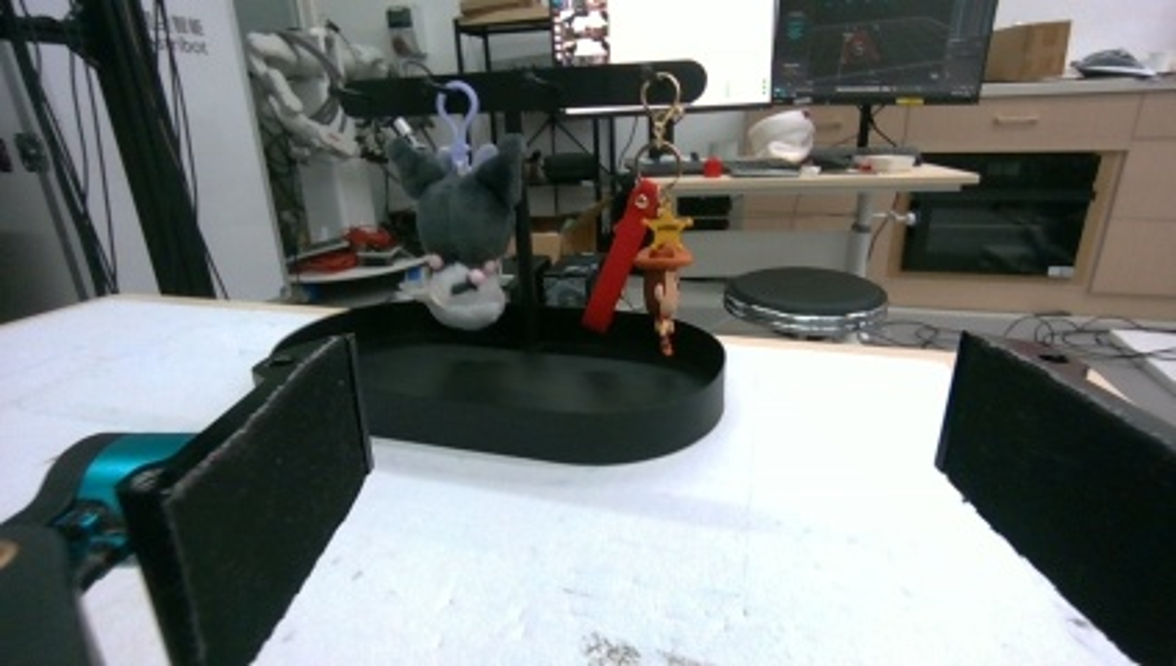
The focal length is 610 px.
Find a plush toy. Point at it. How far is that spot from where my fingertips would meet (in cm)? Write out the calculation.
Where the fingertips would meet: pixel (636, 367), depth ~ 11.2 cm
Plush toy: pixel (467, 195), depth ~ 38.4 cm
Ahead = object depth - fingertip depth = 38.4 - 11.2 = 27.2 cm
Right of the fingertips ~ -8.6 cm
Down from the fingertips ~ -9.3 cm
Distance = sqrt(ahead**2 + right**2 + down**2) = sqrt(27.2**2 + (-8.6)**2 + (-9.3)**2) = 30.0 cm
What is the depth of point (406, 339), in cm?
47.8
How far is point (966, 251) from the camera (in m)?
2.391
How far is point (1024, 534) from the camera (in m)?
0.077
